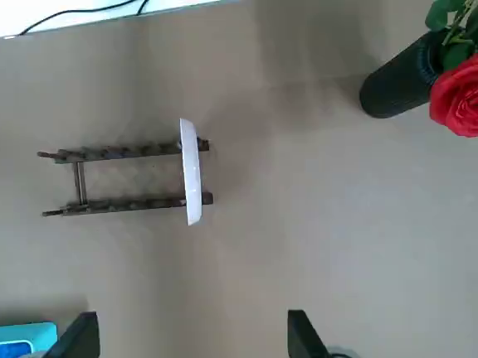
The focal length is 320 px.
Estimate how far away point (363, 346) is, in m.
0.662
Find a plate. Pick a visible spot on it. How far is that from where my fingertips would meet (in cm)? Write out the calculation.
Where the fingertips would meet: pixel (195, 312), depth ≈ 15.6 cm
Plate: pixel (191, 171), depth ≈ 48.1 cm
Forward = object depth - fingertip depth = 48.1 - 15.6 = 32.5 cm
Right of the fingertips ≈ -2.5 cm
Down from the fingertips ≈ -9.8 cm
Distance = √(forward² + right² + down²) = √(32.5² + (-2.5)² + (-9.8)²) = 34.0 cm
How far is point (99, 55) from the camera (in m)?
0.645
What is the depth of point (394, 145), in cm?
64.4
